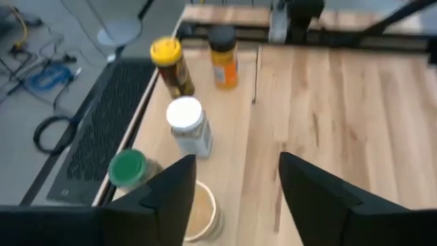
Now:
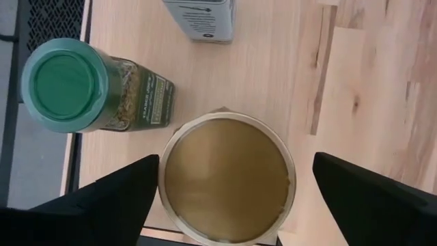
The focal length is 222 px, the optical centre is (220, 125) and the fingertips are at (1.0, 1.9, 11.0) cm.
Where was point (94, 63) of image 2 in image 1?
[142, 159]
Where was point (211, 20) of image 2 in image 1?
[195, 146]
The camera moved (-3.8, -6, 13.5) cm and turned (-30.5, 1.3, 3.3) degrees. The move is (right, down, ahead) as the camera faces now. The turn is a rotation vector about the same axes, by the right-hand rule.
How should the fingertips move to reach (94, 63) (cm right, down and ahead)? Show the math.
In image 1: (142, 159)
Lens distortion: small, but there's too little parallax to triangulate reliably
Estimated depth ≈ 10.1 cm
Right of the camera = (x − centre x) × depth / focal length = (94 − 220) × 10.1 / 222 = -5.7 cm
Down from the camera = (y − centre y) × depth / focal length = (63 − 125) × 10.1 / 222 = -2.8 cm
Offset = (right, down, depth) − fingertips = (-5.7, -2.8, 10.1) − (1.0, 1.9, 11.0) = (-6.7, -4.7, -0.9) cm
Is that point where the fingertips would close? no
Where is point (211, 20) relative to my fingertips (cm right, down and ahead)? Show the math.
In image 1: (195, 146)
Lens distortion: small
Corrected for the turn = (195, 146) rotated by (30.5, -1.3, -3.3) degrees = (185, 23)
Parallax in x = 185 − 211 = -26 px
Pixels from centre = 185 − 220 = -35 px
Depth = (focal length × move right − pixels from centre × move ahead) / parallax = (222 × (-3.8) − (-35) × 13.5) / (-26) = (-843.6 − (-472.5)) / (-26) = -371.1 / (-26) = 14.3 cm
Right of the camera = (x − centre x) × depth / focal length = (211 − 220) × 14.3 / 222 = -0.6 cm
Down from the camera = (y − centre y) × depth / focal length = (20 − 125) × 14.3 / 222 = -6.8 cm
Offset = (right, down, depth) − fingertips = (-0.6, -6.8, 14.3) − (1.0, 1.9, 11.0) = (-1.6, -8.7, 3.3) cm
Is that point where the fingertips would close? no
